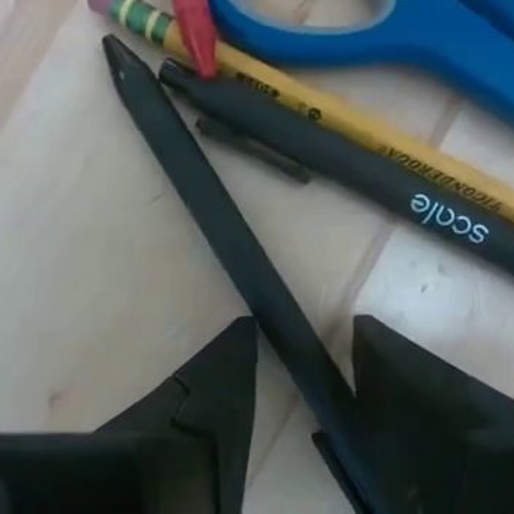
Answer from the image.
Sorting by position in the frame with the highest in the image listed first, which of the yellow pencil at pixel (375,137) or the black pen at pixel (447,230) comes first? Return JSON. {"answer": "the yellow pencil"}
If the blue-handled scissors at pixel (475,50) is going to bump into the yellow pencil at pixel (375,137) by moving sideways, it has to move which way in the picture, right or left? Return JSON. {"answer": "left"}
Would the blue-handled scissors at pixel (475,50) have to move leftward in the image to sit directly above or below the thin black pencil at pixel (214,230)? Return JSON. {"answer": "yes"}
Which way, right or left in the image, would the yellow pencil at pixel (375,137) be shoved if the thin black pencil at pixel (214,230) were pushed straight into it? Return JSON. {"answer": "right"}
